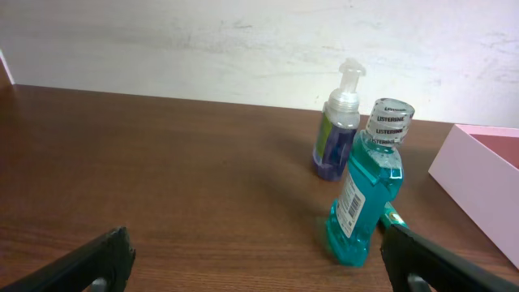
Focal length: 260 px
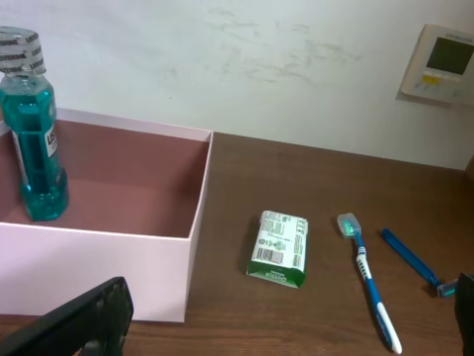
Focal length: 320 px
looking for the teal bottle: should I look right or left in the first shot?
right

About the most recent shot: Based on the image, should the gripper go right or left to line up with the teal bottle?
left

